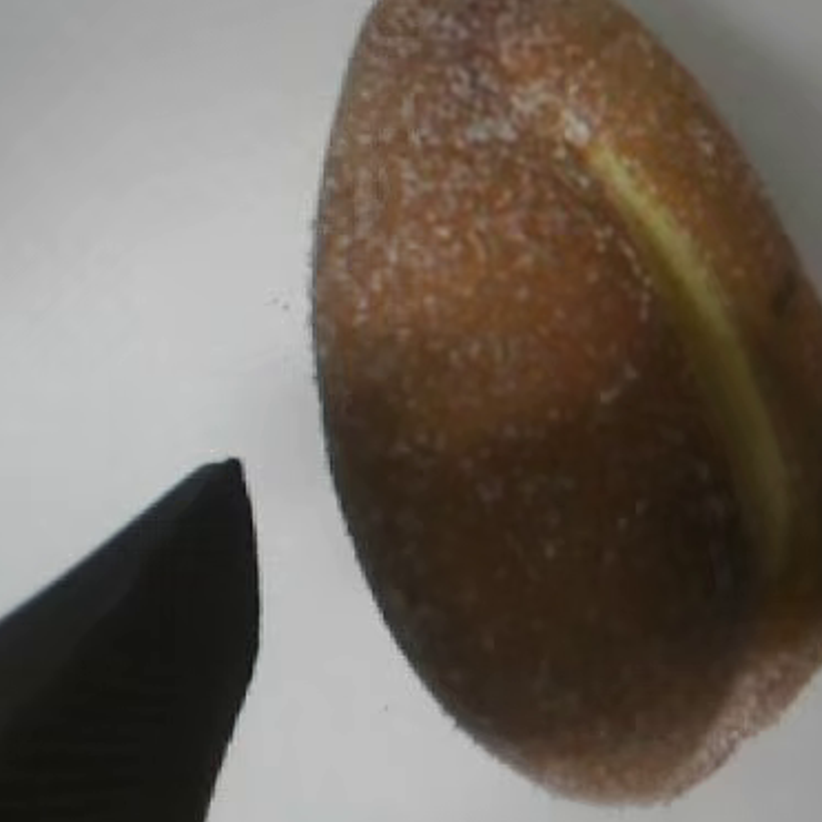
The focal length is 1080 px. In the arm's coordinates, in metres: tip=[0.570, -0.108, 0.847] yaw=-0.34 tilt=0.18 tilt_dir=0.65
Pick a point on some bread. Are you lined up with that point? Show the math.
Bread: pixel (566, 408)
Going straight down, the gripper lands at: (559, 529)
Offset right in the picture ≈ 0.000 m
Offset up in the picture ≈ 0.015 m
Picture right, in the arm's axes = (cos(yaw), sin(yaw)) = (cos(-0.34), sin(-0.34)) = (0.943, -0.333)
Picture up, in the arm's axes = (-sin(yaw), cos(yaw)) = (0.333, 0.943)
Move = offset right × picture right + offset up × picture up = 0.000 × (0.943, -0.333) + 0.015 × (0.333, 0.943) = (0.005, 0.014) m
Target = tip + move = (0.570, -0.108) + (0.005, 0.014) = (0.575, -0.094) m
Length of the move = √(0.005² + 0.014²) = 0.015 m
Lined up (within 0.02 m)? 0.015 < 0.02, so yes
